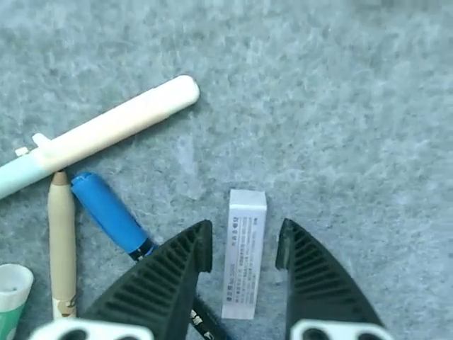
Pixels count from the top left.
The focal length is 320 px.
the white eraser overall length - 6.1 cm
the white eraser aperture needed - 1.5 cm
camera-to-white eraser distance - 13.5 cm
